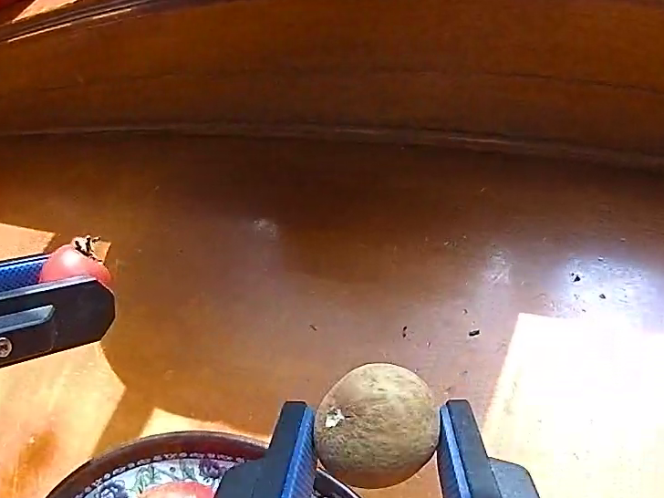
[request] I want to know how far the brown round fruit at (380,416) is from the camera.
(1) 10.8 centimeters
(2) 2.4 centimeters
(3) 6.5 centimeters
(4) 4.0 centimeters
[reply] 1
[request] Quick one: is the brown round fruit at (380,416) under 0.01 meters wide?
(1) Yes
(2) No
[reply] 2
